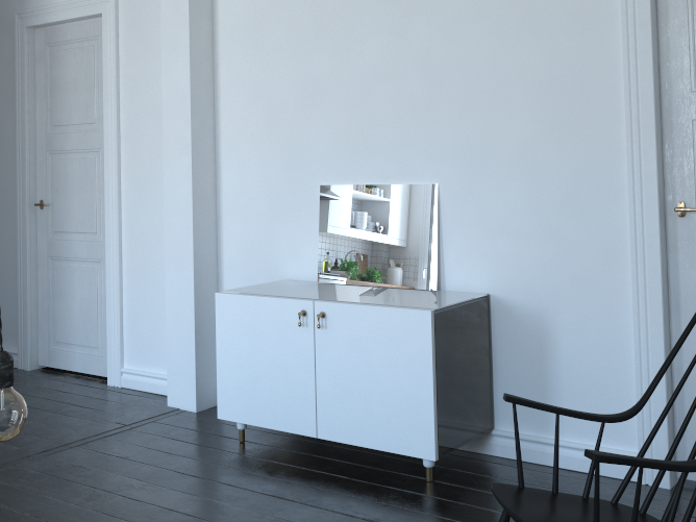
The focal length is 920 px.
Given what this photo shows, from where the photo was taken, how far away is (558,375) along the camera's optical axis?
419cm

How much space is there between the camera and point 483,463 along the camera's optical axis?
4.29 meters

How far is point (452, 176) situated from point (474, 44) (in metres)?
0.63

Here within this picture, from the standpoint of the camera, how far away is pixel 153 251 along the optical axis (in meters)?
5.56

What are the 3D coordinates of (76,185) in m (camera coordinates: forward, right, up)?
(6.00, -1.80, 0.49)

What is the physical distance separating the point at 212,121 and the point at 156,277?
105 cm

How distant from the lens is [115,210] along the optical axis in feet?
18.7

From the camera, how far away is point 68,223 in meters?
6.07

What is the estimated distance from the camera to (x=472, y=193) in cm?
432

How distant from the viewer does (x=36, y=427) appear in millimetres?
4924

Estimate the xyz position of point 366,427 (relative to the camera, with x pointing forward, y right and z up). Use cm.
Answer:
(411, 7, -71)

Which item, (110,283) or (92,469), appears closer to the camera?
(92,469)

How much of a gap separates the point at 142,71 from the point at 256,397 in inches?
87.9

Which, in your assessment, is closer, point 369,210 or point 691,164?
point 691,164

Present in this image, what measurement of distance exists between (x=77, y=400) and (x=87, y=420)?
0.47 meters

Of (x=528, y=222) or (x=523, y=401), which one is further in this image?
(x=528, y=222)

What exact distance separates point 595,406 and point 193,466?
5.87 feet

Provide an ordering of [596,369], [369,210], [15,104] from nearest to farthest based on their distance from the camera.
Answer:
1. [596,369]
2. [369,210]
3. [15,104]

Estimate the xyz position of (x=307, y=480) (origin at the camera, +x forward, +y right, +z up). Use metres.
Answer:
(4.08, -0.18, -0.92)

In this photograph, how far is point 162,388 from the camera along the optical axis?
558 cm

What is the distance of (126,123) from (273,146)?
1.19m

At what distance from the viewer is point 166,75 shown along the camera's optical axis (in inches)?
201

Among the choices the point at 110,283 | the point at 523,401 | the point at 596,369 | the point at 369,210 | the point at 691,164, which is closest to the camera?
the point at 523,401
